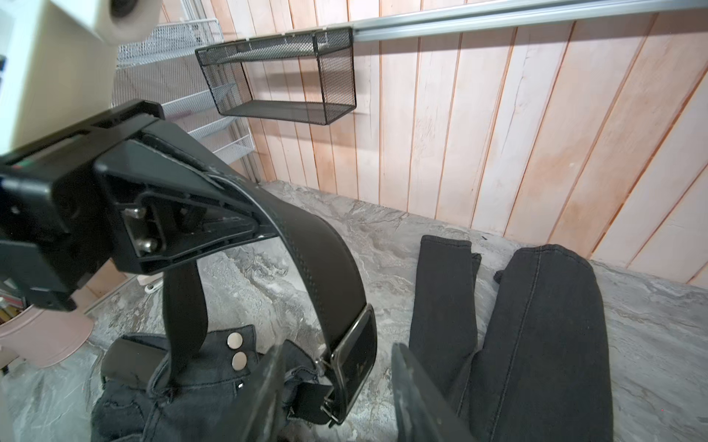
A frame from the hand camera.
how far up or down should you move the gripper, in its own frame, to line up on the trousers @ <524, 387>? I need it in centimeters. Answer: down 23.1 cm
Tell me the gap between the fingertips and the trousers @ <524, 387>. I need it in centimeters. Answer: approx 35.2 cm
